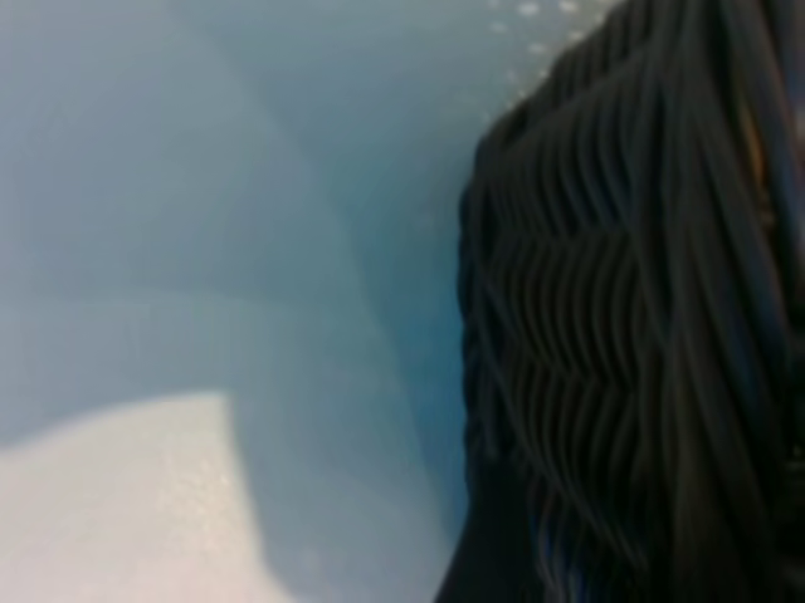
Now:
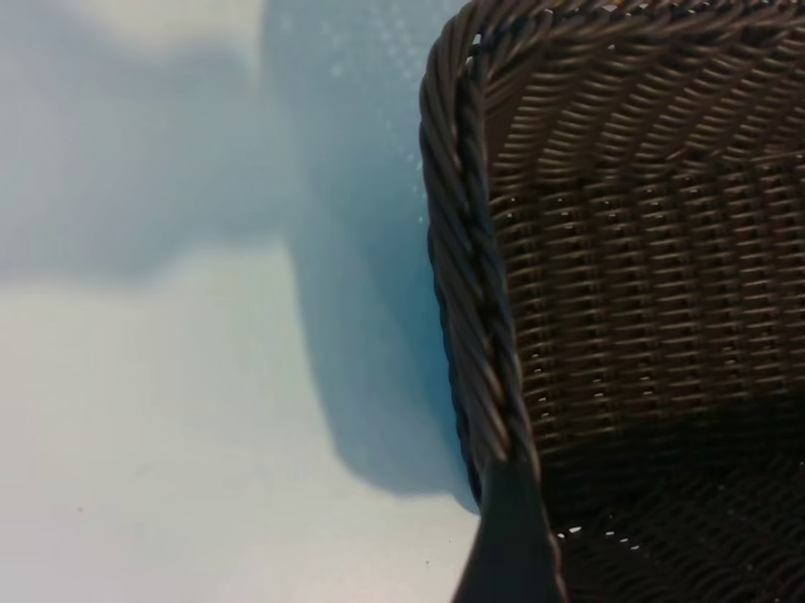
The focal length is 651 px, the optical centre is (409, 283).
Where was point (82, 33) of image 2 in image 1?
out of view
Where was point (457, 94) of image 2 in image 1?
moved
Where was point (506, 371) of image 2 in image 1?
moved
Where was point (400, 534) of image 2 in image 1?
out of view
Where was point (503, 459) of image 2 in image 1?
on the gripper
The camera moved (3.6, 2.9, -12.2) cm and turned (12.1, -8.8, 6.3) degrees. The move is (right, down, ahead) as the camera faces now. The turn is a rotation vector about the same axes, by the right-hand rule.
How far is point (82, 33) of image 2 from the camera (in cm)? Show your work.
In image 1: out of view, so can't triangulate
Depth by eye: about 11.6 cm
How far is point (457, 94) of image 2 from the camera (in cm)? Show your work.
In image 1: it moved, so can't triangulate
Depth by eye: about 9.7 cm
